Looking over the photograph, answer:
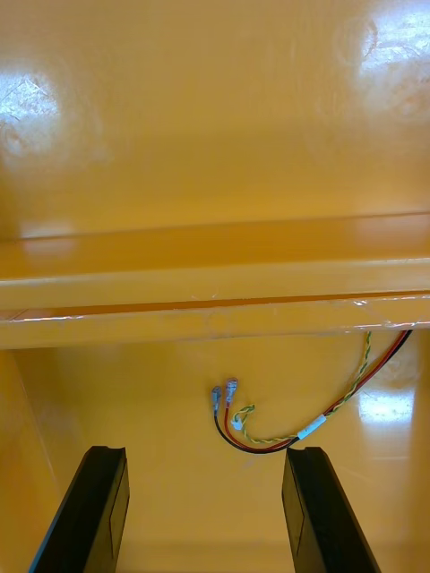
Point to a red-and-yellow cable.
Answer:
[270, 449]

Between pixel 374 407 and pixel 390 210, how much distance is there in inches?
5.24

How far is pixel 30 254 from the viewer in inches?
7.31

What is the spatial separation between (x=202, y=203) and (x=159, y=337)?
85mm

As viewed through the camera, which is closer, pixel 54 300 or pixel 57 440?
pixel 54 300

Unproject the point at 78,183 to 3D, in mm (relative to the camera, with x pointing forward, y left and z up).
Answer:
(200, 73, 58)

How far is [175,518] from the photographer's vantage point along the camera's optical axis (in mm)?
286

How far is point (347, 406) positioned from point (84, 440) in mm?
192

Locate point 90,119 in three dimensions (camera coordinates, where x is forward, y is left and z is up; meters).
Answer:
(0.188, 0.063, 0.089)

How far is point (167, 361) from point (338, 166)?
0.514 ft

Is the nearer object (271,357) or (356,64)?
(356,64)

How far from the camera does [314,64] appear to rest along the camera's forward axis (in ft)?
0.565

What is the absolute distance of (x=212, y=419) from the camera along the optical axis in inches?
9.85

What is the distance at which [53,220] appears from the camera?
0.686 ft

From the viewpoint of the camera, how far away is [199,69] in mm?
176

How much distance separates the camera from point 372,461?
0.837 feet

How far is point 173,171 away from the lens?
195mm

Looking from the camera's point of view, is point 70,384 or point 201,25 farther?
point 70,384
